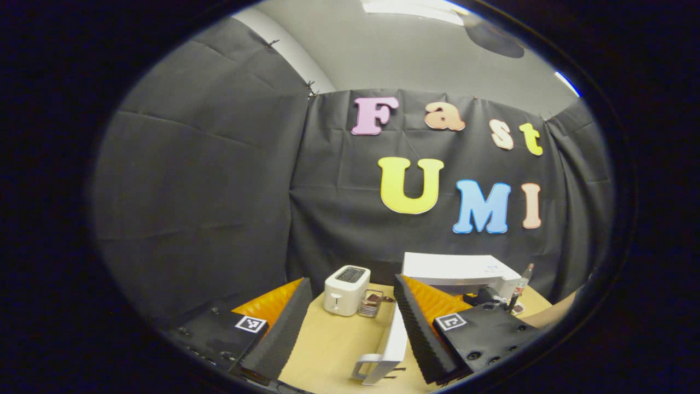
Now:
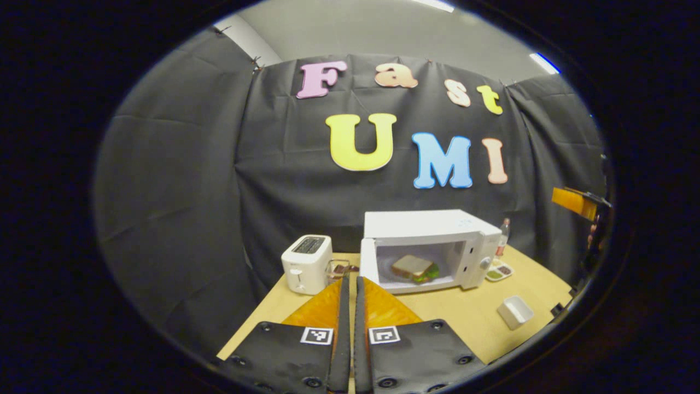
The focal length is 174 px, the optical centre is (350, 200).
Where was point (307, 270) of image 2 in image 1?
[346, 295]
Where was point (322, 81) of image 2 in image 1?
[376, 118]
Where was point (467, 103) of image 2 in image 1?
[510, 145]
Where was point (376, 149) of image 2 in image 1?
[422, 194]
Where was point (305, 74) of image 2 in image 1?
[359, 109]
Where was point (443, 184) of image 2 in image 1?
[480, 229]
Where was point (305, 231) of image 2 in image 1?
[348, 262]
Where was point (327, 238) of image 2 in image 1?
[367, 271]
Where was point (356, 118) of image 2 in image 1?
[407, 162]
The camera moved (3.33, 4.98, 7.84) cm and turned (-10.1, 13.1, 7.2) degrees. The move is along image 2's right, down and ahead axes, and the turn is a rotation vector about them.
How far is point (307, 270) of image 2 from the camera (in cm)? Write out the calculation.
Match in image 1: (346, 295)
Lens distortion: too large to triangulate
Depth by eye: about 48.0 cm
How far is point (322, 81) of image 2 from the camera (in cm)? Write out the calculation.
Match in image 1: (376, 118)
Lens distortion: too large to triangulate
Depth by eye: about 78.8 cm
